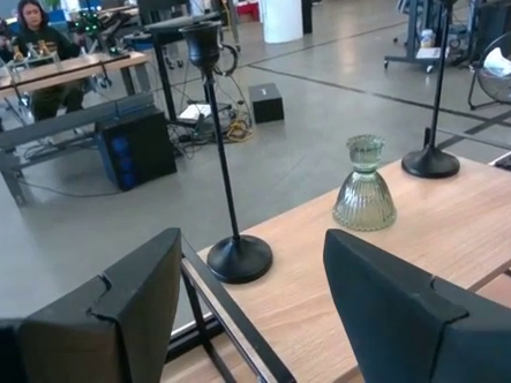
In the robot's wrist image, does the tool tip move up or down to aim at the short black holder @ x=241, y=256? down
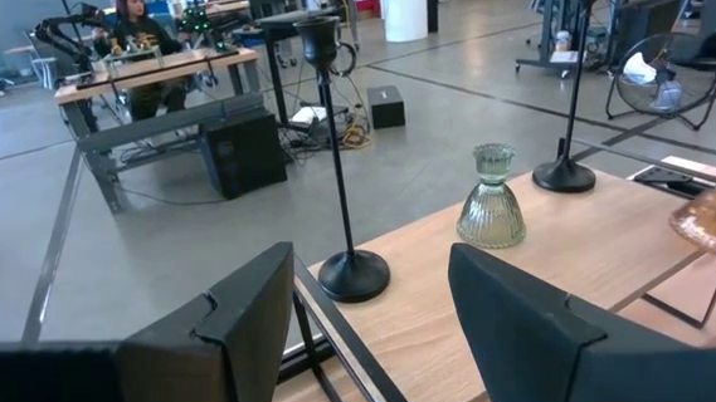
In the robot's wrist image, does the tool tip move up or down to aim at the short black holder @ x=355, y=273? down
